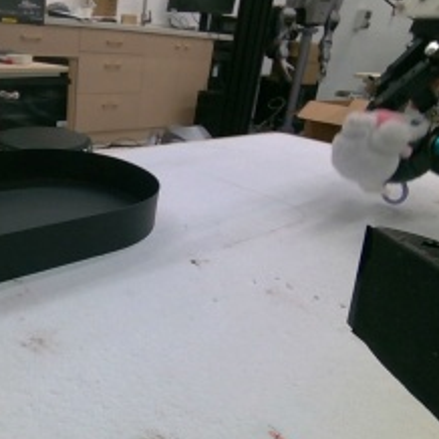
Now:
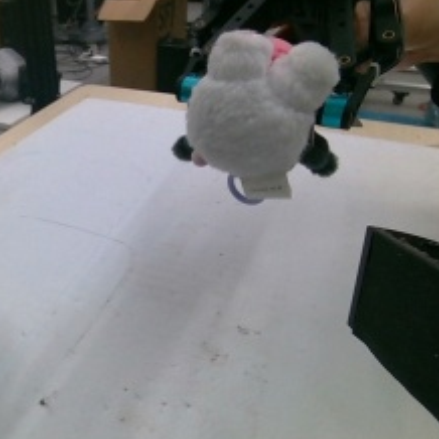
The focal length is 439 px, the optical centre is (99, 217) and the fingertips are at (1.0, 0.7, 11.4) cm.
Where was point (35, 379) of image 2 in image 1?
[189, 249]
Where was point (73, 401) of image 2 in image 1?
[223, 269]
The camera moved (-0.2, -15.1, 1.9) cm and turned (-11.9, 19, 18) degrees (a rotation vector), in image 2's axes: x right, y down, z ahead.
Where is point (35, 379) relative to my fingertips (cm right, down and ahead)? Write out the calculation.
Same point in image 1: (189, 249)
Lens distortion: small
Without the rotation = (189, 249) rotated by (11.9, -19, -18) degrees = (35, 152)
Parallax in y = 152 - 379 = -227 px
Pixels from centre = 152 - 217 = -65 px
Depth = (focal length × move down - pixels from centre × move ahead) / parallax = (439 × (-15.1) - (-65) × 1.9) / (-227) = (-6628.9 - (-123.5)) / (-227) = -6505.4 / (-227) = 28.7 cm
Right of the camera = (x - centre x) × depth / focal length = (35 - 99) × 28.7 / 439 = -4.2 cm
Down from the camera = (y - centre y) × depth / focal length = (379 - 217) × 28.7 / 439 = 10.6 cm
Offset = (right, down, depth) - fingertips = (-4.2, 10.6, 28.7) - (1.0, 0.7, 11.4) = (-5.2, 9.9, 17.3) cm
Between the fingers? no
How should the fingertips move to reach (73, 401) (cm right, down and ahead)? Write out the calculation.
Same point in image 1: (223, 269)
Lens distortion: small
Without the rotation = (223, 269) rotated by (11.9, -19, -18) degrees = (72, 161)
Parallax in y = 161 - 401 = -240 px
Pixels from centre = 161 - 217 = -56 px
Depth = (focal length × move down - pixels from centre × move ahead) / parallax = (439 × (-15.1) - (-56) × 1.9) / (-240) = (-6628.9 - (-106.4)) / (-240) = -6522.5 / (-240) = 27.2 cm
Right of the camera = (x - centre x) × depth / focal length = (73 - 99) × 27.2 / 439 = -1.6 cm
Down from the camera = (y - centre y) × depth / focal length = (401 - 217) × 27.2 / 439 = 11.4 cm
Offset = (right, down, depth) - fingertips = (-1.6, 11.4, 27.2) - (1.0, 0.7, 11.4) = (-2.6, 10.7, 15.8) cm
Between the fingers? no
